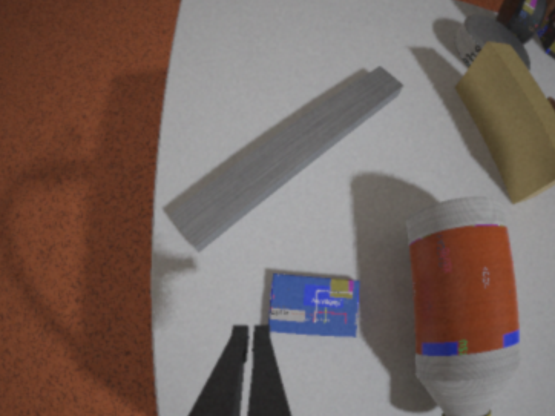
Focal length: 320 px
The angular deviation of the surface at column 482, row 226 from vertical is 80 deg.
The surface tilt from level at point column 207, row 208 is 0 deg.
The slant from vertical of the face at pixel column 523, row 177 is 0 deg.
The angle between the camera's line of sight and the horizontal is 69 deg.
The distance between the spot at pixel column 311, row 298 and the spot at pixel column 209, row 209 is 0.077 m.
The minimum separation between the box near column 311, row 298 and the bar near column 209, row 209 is 0.038 m.
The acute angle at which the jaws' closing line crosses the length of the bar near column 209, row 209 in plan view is 40 deg.
